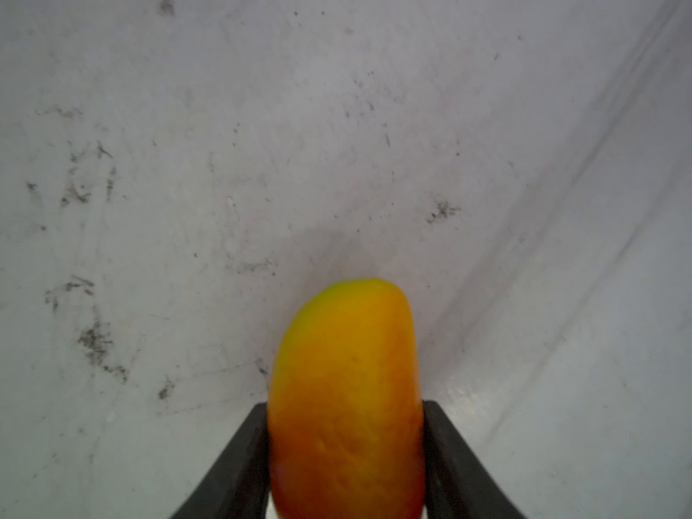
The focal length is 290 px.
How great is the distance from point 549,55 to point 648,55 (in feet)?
0.131

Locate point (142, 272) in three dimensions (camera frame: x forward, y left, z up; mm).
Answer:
(125, 88, -5)

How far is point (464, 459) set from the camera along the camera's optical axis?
0.214 ft

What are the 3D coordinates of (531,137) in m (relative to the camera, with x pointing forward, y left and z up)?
(0.120, -0.077, 0.048)

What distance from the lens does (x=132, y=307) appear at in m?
0.125

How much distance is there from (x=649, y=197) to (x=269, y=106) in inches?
6.35

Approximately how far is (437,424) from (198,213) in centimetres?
11.5

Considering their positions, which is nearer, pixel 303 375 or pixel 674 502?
pixel 303 375

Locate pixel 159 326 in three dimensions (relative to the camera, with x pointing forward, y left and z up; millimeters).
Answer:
(125, 80, -27)

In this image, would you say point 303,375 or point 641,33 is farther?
point 641,33

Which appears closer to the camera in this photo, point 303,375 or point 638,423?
point 303,375

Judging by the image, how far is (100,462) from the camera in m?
0.126

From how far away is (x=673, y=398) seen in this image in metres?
0.118

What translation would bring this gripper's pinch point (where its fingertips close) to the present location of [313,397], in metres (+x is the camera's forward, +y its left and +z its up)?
(-0.021, 0.007, 0.016)

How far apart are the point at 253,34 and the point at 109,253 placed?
0.355 feet

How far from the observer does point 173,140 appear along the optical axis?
0.408 feet

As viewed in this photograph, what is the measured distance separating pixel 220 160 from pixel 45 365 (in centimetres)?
11.3

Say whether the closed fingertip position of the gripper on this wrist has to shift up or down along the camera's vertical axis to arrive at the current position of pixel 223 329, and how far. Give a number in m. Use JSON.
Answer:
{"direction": "up", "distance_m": 0.020}

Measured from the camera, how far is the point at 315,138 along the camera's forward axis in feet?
0.402

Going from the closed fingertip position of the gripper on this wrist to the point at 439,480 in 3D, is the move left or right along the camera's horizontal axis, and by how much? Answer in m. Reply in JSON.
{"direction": "right", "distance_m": 0.021}

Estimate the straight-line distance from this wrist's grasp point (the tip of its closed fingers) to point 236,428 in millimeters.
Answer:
56

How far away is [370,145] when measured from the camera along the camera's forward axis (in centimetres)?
12.2

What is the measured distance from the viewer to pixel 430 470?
0.066 metres

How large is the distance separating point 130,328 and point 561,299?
0.593ft

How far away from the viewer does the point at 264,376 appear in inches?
4.86
